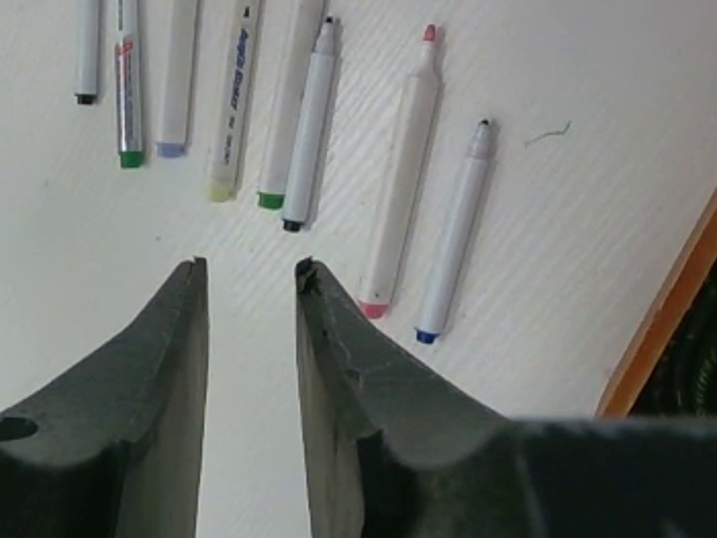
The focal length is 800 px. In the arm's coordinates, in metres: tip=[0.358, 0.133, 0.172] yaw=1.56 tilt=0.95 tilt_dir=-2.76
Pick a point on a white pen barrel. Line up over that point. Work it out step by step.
White pen barrel: pixel (395, 209)
Where the gripper would land: (457, 214)
Gap right in the image ≈ -0.023 m
Gap up in the image ≈ 0.001 m
Image right, in the arm's axes = (cos(yaw), sin(yaw)) = (cos(1.56), sin(1.56)) = (0.011, 1.000)
Image up, in the arm's axes = (-sin(yaw), cos(yaw)) = (-1.000, 0.011)
Move = gap right × image right + gap up × image up = -0.023 × (0.011, 1.000) + 0.001 × (-1.000, 0.011) = (-0.001, -0.023) m
Goal = tip + move = (0.358, 0.133) + (-0.001, -0.023) = (0.357, 0.110) m
Length of the move = √((-0.001)² + (-0.023)²) = 0.023 m
Already lined up (within 0.02 m)? 0.023 ≥ 0.02, so no
